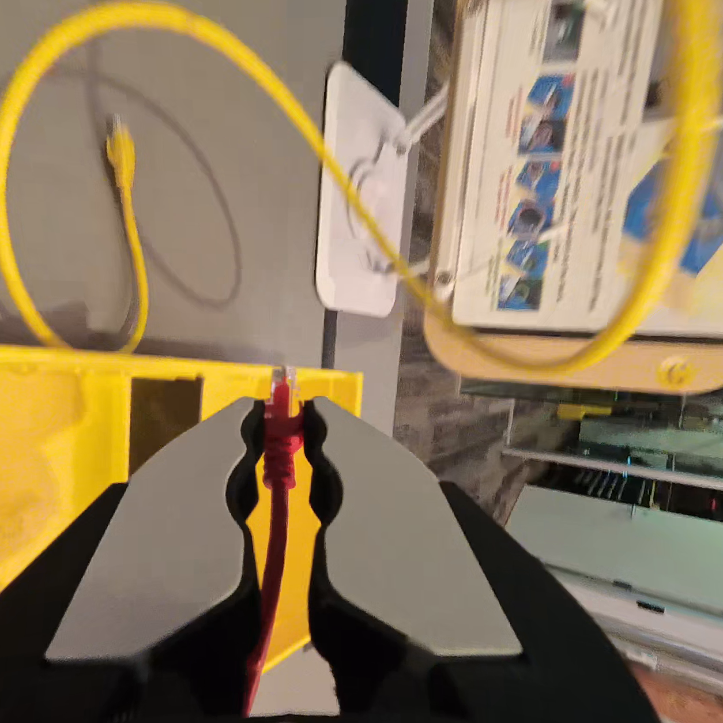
Query: distance camera pixel (680,605)
Use centimeters. Just the number.
Result: 349.1
Query: how far is pixel (82,656) from pixel (267,586) in real life
Use centimeters. Just the number.
Result: 7.2
Query: Say the depth of pixel (267,586). Use centimeters. Just the number.
Result: 12.0
